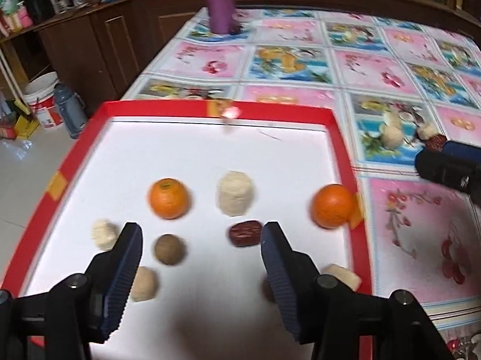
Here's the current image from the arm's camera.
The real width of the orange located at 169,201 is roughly 3.1 cm.
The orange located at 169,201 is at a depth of 20.2 cm.
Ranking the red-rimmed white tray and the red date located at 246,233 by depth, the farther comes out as the red date.
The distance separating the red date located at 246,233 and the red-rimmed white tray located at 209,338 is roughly 7.8 cm.
